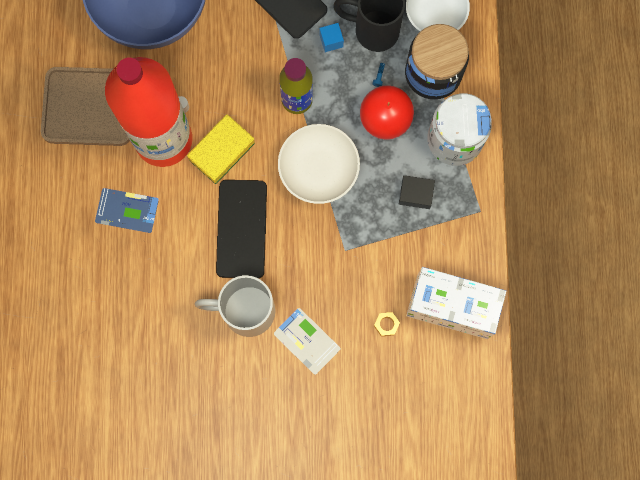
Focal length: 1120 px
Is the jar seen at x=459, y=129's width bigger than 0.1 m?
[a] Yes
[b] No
b
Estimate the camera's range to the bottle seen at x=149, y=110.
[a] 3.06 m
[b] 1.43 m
b
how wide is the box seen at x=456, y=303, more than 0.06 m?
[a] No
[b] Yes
b
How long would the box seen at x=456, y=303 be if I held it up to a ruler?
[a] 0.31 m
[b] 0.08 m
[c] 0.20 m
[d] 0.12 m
d
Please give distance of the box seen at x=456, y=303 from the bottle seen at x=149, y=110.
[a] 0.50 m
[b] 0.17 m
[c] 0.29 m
a
